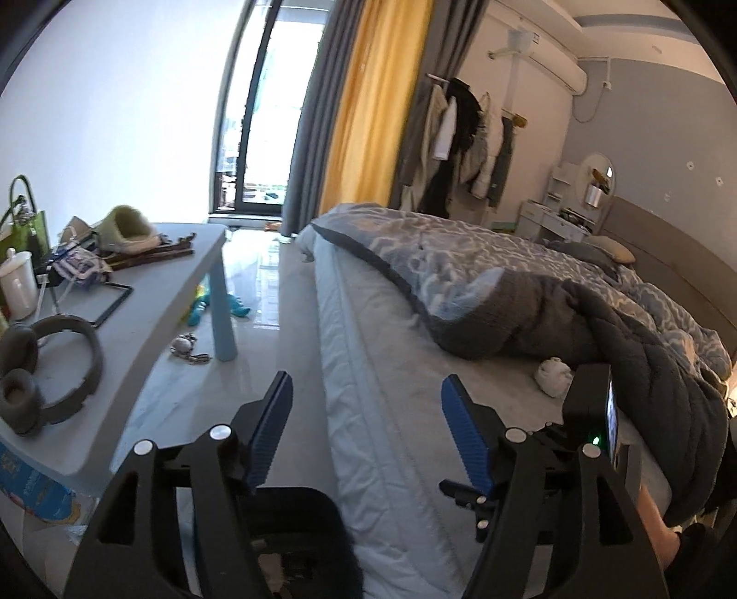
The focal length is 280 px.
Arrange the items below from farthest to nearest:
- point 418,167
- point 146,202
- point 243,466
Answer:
point 418,167
point 146,202
point 243,466

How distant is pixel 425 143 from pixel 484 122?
53.2cm

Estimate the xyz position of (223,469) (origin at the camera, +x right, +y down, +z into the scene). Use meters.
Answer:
(-0.042, 0.048, 0.066)

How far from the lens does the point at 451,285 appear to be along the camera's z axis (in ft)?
1.519

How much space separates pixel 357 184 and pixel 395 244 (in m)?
1.307

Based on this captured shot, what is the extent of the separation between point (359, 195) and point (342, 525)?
6.102 ft

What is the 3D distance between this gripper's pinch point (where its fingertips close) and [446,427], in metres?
0.228

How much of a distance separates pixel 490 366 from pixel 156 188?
1.533m

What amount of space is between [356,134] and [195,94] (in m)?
1.078

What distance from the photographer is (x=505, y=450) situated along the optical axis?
74 millimetres

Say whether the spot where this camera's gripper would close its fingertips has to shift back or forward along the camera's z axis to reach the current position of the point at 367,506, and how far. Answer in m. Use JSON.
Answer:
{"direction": "forward", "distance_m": 0.162}

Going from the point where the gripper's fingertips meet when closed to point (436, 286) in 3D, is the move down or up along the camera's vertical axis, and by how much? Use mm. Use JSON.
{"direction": "up", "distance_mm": 68}

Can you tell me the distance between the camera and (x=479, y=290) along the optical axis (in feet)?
1.301

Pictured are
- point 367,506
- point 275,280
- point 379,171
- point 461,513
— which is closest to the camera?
point 461,513

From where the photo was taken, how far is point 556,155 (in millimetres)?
1960

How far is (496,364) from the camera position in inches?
17.56

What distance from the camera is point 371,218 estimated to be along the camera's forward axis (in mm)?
871

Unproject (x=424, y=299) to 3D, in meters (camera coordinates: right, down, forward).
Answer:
(0.097, -0.013, 0.470)

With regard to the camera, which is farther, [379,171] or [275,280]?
[379,171]

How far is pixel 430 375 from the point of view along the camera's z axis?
1.270 ft

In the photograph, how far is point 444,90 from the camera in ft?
4.708

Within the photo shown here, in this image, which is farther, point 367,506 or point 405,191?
point 405,191

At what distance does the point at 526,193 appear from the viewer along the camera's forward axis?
7.031ft

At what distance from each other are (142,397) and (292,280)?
94.8 centimetres

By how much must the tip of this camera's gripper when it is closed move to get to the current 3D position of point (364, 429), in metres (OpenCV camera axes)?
(-0.003, 0.135, 0.236)

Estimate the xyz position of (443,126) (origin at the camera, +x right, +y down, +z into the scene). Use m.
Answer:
(0.479, -1.125, 1.467)

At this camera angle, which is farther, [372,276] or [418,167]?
[418,167]
